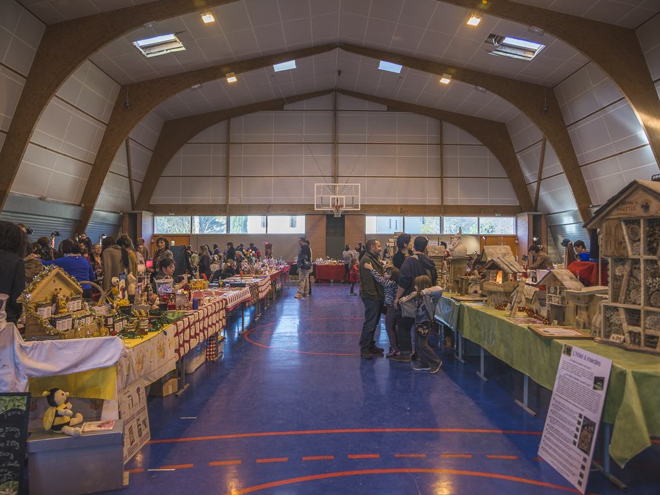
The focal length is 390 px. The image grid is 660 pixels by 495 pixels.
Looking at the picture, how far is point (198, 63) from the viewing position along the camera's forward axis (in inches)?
450

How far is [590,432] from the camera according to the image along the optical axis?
2035 mm

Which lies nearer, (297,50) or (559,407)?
(559,407)

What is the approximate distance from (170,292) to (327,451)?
2208 millimetres

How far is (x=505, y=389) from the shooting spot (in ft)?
12.3

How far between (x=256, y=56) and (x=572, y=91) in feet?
31.1

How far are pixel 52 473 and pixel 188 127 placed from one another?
15.6 m

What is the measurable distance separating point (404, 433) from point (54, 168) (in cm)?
1195

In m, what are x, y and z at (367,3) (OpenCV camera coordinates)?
(0.94, -6.10, 9.65)

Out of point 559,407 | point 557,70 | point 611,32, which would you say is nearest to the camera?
point 559,407

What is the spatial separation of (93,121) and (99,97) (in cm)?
74

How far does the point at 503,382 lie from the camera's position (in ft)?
13.0

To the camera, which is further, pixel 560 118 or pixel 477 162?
pixel 477 162

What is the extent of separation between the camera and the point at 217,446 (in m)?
2.74

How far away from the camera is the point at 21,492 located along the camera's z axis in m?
2.20

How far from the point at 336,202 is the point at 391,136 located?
3.63 m

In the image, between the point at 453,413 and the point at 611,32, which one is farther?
the point at 611,32

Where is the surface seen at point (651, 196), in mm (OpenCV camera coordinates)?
(1891, -300, 2207)

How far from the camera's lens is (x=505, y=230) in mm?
16466

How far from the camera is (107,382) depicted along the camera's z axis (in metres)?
2.46

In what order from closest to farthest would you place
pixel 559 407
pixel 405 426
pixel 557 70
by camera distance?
1. pixel 559 407
2. pixel 405 426
3. pixel 557 70

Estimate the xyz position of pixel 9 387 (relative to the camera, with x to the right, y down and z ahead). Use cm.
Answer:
(-180, 79, 224)

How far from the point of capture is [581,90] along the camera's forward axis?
1069 cm
